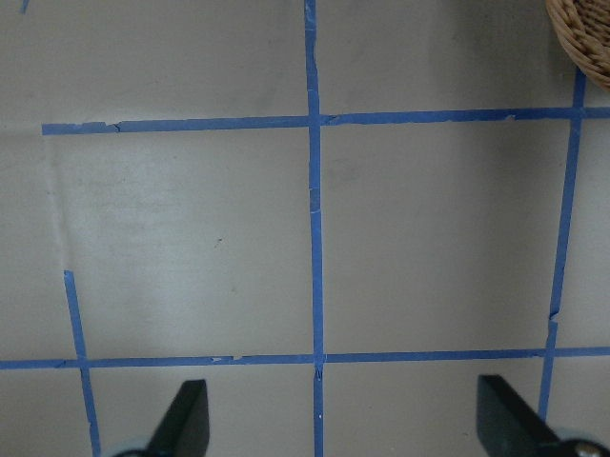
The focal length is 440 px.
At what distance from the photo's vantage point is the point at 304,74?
38.8cm

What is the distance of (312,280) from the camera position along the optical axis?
435mm

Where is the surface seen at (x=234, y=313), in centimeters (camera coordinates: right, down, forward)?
(-7.2, 8.5, 44.4)

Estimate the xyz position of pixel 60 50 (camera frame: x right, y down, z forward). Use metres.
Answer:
(-0.216, -0.156, 0.386)

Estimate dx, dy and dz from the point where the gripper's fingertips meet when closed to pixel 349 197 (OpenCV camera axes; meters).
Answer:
(0.028, -0.087, 0.254)

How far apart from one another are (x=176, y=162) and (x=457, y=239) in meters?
0.273

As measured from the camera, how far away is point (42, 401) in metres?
0.471

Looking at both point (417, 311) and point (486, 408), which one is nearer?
point (486, 408)

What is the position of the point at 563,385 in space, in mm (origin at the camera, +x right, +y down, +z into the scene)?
(268, 164, 461)

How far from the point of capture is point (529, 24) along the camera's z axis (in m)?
0.377

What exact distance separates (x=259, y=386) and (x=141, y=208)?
0.217m

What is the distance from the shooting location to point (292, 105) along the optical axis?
0.395m

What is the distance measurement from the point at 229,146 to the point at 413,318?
0.246m

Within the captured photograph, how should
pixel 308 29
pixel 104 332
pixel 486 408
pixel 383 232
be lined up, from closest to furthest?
pixel 486 408 < pixel 308 29 < pixel 383 232 < pixel 104 332

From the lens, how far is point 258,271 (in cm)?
43.3

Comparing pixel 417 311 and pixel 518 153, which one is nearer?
pixel 518 153

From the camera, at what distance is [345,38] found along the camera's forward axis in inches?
15.00

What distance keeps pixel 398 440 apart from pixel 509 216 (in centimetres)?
26.4

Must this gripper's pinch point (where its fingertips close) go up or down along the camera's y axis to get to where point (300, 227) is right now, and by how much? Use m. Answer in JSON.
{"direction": "up", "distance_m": 0.059}

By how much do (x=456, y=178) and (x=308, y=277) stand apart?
0.168 metres

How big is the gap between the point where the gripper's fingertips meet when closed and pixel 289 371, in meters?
0.314

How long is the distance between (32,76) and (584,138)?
1.633 ft

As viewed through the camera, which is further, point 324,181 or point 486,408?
point 324,181

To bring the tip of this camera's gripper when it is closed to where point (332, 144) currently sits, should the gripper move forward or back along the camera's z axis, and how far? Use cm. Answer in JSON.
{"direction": "forward", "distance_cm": 24.3}

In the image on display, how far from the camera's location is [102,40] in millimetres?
384

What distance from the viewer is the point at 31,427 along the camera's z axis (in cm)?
47.9

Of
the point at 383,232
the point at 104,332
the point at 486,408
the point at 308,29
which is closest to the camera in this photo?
the point at 486,408
